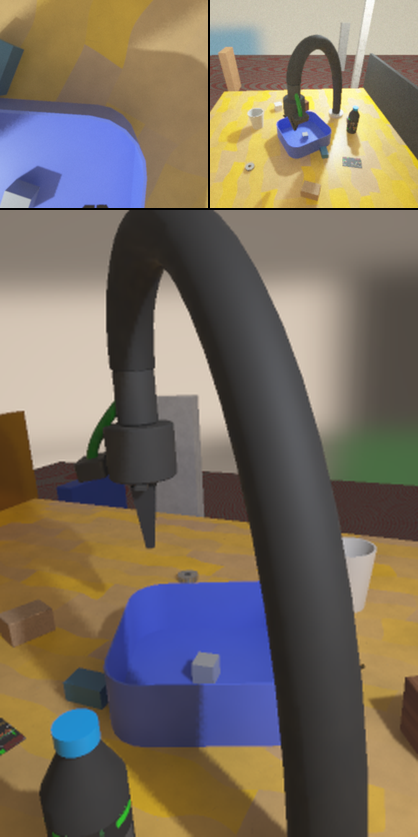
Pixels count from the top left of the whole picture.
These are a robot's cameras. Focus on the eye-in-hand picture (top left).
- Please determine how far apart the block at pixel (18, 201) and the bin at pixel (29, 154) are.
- 4.7 centimetres
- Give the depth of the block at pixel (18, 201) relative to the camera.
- 22.3 centimetres
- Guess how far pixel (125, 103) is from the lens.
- 23.8 centimetres
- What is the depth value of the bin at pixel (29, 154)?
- 24.6 centimetres
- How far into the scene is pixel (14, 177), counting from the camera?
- 24.9 centimetres
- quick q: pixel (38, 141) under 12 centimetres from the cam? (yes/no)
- no
